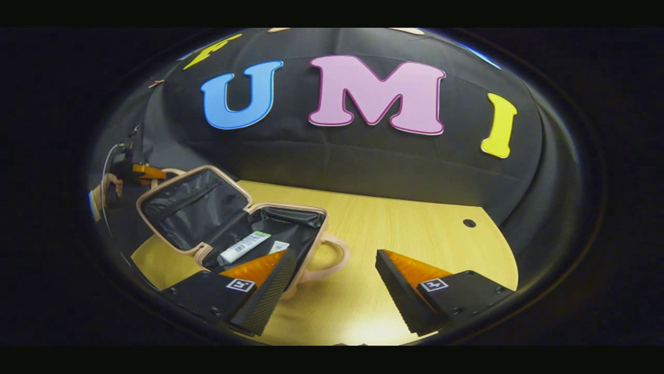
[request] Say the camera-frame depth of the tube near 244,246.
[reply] about 30.3 cm
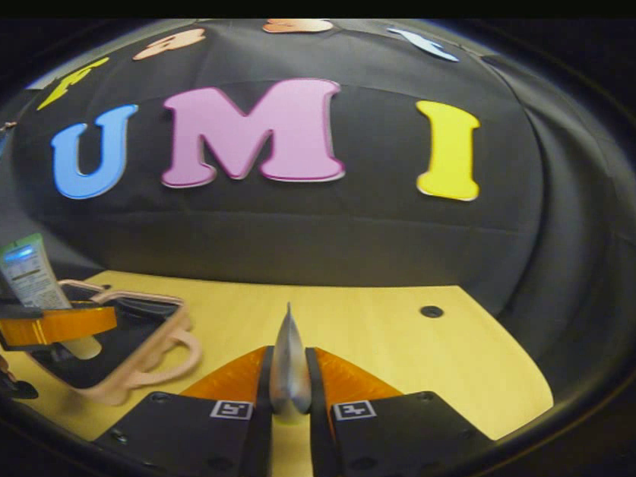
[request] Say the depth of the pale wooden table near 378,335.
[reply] about 38.0 cm
